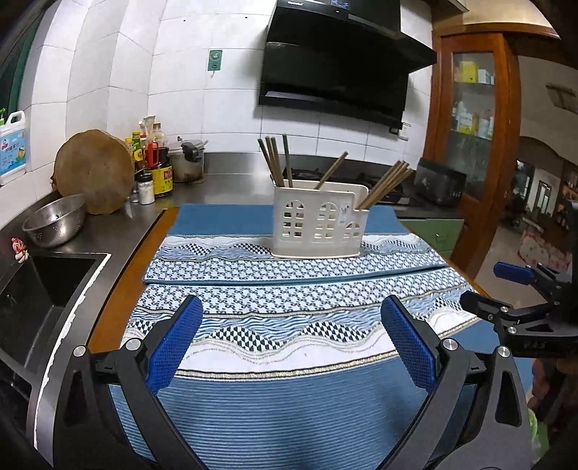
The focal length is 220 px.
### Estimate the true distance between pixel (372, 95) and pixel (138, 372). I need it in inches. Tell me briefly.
Best guess: 55.5 inches.

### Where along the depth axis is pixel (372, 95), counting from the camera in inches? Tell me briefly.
41.3 inches from the camera.

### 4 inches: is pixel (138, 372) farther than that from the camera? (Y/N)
N

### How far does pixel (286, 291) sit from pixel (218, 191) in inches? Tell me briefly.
Around 24.8 inches.

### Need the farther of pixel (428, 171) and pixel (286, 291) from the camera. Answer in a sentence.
Pixel (428, 171) lies farther out.

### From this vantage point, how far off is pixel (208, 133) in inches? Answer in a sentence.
It's about 41.2 inches away.

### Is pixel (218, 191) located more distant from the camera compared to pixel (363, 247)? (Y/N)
Y

